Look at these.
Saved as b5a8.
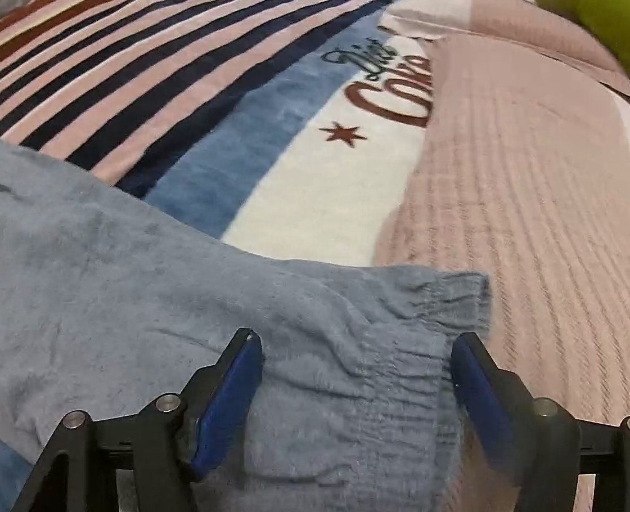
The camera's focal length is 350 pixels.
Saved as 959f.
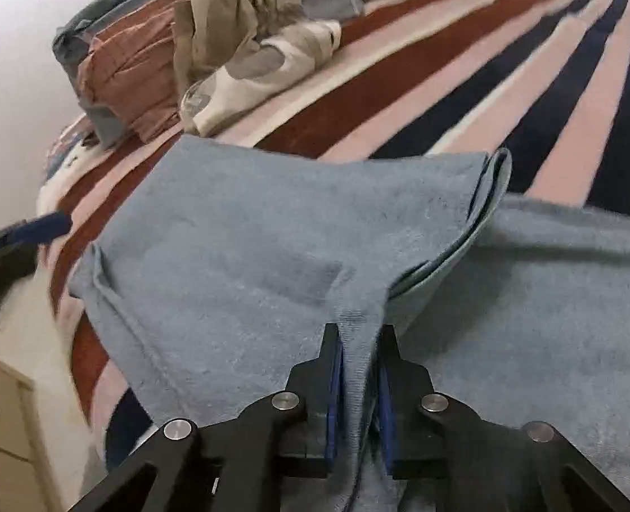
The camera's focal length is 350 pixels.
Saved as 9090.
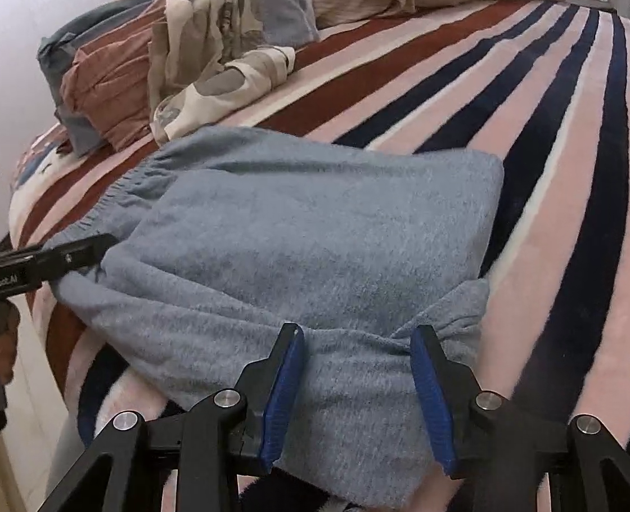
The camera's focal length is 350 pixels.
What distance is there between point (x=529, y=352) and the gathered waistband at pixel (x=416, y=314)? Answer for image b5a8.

0.051 m.

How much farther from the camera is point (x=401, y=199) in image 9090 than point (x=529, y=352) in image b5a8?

0.059 m.

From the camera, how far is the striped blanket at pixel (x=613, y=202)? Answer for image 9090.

0.175 m.

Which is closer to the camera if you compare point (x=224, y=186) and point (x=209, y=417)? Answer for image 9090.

Point (x=209, y=417).

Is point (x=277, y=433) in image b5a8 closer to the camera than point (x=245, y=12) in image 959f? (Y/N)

Y.

